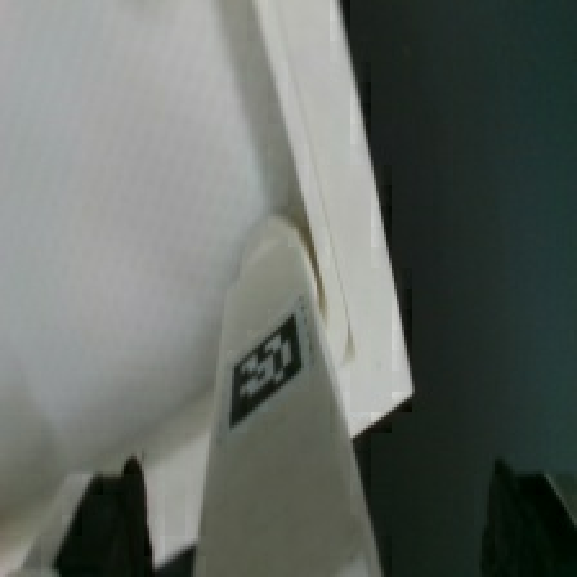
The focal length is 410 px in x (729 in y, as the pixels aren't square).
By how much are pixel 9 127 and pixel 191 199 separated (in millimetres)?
76

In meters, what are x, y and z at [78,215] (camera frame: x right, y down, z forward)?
(-0.094, -0.017, 0.179)

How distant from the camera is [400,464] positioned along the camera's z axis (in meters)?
0.217

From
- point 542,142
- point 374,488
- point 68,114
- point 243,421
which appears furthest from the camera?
point 374,488

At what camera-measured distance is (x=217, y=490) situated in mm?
93

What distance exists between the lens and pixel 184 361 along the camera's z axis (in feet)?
0.637

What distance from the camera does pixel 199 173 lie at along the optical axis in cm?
17.9

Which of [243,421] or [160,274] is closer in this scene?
[243,421]

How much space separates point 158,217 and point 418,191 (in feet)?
0.392

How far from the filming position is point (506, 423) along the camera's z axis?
21.8 centimetres

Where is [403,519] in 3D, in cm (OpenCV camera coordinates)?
(6.0, 7.2, 22.4)

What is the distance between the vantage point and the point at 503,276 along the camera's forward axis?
0.202 m

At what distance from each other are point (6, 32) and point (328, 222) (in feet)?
0.449

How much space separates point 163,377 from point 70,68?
85 mm

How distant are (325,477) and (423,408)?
14.8 cm

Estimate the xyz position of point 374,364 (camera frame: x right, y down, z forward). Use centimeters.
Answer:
(3.5, 1.9, 17.4)

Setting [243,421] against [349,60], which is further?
[349,60]

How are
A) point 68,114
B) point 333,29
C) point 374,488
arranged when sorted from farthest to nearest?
point 374,488 → point 68,114 → point 333,29

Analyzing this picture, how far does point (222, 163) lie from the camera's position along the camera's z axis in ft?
0.586

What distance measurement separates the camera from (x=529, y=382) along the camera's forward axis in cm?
21.4

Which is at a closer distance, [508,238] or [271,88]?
[271,88]

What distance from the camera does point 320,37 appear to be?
14.9 centimetres

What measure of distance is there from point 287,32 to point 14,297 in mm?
140
